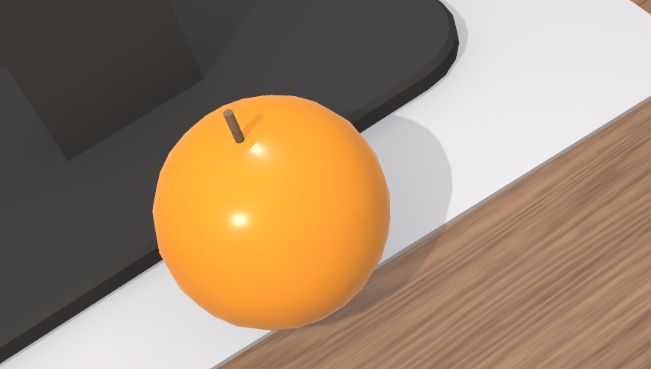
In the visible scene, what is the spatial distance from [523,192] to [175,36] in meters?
0.126

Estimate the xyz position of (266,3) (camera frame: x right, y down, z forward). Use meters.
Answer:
(-0.022, -0.067, 0.378)

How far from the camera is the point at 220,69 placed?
0.361 meters

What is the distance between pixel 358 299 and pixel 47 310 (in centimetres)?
9.5

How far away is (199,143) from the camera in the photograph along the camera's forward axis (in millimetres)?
268

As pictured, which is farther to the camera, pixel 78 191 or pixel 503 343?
pixel 78 191

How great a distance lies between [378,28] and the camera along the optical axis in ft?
1.164

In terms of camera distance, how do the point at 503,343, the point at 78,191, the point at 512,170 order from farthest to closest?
the point at 78,191
the point at 512,170
the point at 503,343

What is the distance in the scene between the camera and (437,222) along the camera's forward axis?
30.7 cm

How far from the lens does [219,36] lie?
373 millimetres

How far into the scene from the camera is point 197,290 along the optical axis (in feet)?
0.877

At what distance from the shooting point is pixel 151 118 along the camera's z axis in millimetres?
353

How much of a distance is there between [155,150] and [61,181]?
34 mm

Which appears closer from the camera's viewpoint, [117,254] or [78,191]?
[117,254]

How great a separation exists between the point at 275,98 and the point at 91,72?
8.6cm

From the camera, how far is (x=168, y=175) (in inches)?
10.63

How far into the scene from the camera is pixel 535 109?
0.327 meters

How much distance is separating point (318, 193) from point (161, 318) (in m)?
0.081

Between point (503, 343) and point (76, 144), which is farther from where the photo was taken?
point (76, 144)

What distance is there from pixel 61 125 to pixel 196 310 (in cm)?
8.1

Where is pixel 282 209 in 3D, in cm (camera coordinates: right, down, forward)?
(-1.1, 0.6, 25.3)

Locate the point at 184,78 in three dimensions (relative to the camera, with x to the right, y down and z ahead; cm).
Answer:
(-4.9, -3.7, 35.5)

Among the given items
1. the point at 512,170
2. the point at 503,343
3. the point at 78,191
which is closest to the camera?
the point at 503,343
